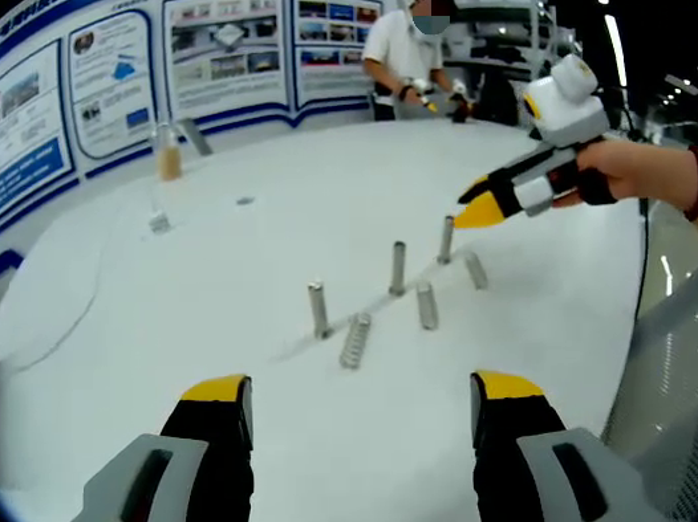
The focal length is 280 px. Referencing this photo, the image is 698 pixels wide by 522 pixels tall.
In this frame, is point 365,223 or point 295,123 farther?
point 295,123

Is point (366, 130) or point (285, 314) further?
point (366, 130)

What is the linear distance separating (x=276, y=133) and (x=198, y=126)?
2.193 feet

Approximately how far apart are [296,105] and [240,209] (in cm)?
202.1

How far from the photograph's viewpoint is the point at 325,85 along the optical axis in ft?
6.917

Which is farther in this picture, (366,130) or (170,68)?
(170,68)

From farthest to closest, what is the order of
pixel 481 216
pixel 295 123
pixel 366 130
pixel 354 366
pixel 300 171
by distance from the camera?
pixel 295 123, pixel 366 130, pixel 300 171, pixel 481 216, pixel 354 366

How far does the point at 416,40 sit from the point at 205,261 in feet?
5.123

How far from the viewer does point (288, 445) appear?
161mm

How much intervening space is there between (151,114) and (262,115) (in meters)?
0.896

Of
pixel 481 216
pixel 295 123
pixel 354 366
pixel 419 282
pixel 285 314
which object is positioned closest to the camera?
pixel 354 366

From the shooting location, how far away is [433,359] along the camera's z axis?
0.704 ft

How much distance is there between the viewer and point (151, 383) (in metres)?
0.191

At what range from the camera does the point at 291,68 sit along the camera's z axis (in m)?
1.857

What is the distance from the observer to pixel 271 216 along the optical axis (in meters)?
0.441

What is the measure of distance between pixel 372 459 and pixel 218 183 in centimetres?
64.9

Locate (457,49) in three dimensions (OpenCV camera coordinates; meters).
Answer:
(0.996, -1.947, 1.919)

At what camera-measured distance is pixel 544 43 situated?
1.884 meters

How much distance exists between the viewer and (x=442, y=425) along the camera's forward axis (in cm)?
16.6

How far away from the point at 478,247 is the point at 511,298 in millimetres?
101

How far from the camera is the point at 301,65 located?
1.892m

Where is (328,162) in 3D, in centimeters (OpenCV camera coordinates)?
(-5.3, -25.1, 68.5)

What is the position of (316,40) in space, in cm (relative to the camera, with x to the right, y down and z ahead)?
(-28.8, -183.8, 181.3)
